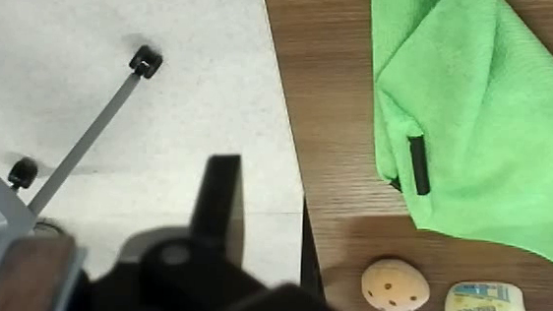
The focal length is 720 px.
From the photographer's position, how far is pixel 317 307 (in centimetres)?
9.5

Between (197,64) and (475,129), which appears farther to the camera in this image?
(197,64)

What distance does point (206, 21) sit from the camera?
140.7cm

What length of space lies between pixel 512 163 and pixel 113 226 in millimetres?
1475

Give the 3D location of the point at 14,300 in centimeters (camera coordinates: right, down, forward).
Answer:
(-3.6, 2.0, 10.4)

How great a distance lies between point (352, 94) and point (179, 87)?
103.6cm

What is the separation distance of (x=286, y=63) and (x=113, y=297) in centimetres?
42.2

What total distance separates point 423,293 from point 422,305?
13 mm

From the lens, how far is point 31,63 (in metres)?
1.576

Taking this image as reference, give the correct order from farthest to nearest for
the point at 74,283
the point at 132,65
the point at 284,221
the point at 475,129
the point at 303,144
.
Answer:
1. the point at 284,221
2. the point at 132,65
3. the point at 303,144
4. the point at 475,129
5. the point at 74,283

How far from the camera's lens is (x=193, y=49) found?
1.459m

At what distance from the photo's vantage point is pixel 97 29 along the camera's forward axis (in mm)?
1483

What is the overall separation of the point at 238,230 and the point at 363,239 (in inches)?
18.86

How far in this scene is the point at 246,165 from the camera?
162.9 centimetres

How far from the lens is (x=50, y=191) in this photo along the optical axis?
47.89 inches

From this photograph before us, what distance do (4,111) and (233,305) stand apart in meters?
1.702

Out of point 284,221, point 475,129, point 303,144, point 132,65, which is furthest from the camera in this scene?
point 284,221

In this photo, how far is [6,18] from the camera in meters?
1.515

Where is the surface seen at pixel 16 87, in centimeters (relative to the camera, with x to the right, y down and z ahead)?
(-57.2, -15.3, 162.5)

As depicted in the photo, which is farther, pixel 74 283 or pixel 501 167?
pixel 501 167

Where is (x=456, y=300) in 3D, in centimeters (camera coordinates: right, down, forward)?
(15.2, 12.2, 61.1)

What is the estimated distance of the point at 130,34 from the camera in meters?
1.472

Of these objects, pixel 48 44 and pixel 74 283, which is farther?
pixel 48 44
